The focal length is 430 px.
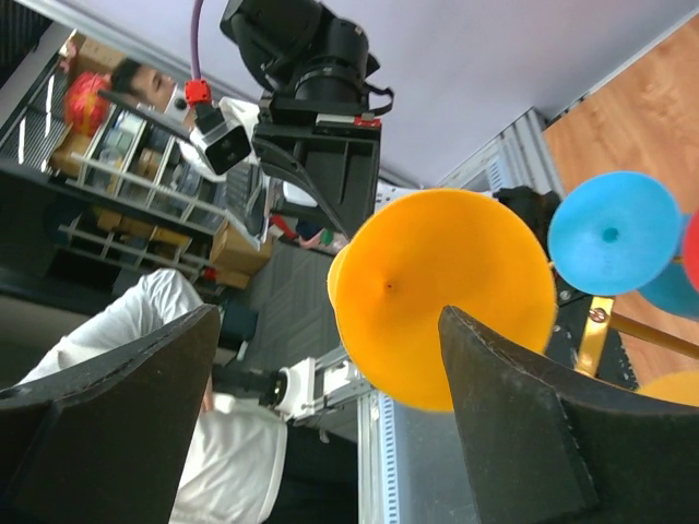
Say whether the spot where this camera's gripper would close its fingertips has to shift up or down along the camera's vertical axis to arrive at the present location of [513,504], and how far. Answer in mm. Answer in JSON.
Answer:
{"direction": "down", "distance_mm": 31}

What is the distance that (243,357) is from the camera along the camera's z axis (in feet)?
13.413

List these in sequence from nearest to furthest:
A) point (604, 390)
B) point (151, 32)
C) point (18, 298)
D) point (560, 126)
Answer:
point (604, 390)
point (151, 32)
point (560, 126)
point (18, 298)

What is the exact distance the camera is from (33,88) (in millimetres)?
4001

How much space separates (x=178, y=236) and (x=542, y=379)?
456.6cm

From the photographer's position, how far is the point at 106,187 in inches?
160.35

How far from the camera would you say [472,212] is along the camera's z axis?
0.510 ft

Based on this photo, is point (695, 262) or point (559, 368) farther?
point (695, 262)

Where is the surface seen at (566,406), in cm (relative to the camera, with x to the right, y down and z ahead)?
(3.4, 2.3, 6.6)

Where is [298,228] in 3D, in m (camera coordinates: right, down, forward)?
(-0.122, -0.078, 1.089)

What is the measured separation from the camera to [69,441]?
0.226 ft

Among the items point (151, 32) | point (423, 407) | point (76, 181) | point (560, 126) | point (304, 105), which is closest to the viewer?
point (423, 407)

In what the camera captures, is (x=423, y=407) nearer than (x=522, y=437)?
No

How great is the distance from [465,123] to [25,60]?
4811 mm

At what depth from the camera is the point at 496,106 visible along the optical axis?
2.704 ft

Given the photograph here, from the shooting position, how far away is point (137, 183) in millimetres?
4072

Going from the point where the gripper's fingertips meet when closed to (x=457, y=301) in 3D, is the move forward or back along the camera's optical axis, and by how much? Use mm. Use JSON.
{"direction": "forward", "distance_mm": 21}

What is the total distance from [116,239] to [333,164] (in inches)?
178.65

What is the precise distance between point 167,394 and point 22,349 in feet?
15.099

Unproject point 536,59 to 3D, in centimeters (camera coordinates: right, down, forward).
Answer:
(33.6, -35.2, 74.2)

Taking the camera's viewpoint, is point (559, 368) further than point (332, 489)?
No

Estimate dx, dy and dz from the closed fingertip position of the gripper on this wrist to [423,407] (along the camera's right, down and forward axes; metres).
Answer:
(0.034, 0.034, 0.002)

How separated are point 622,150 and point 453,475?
22.84 inches

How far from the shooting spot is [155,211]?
13.672 feet

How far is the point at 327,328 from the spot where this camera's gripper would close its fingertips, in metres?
2.771

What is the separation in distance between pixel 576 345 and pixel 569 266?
39.1 cm

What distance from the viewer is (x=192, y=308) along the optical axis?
1045 millimetres
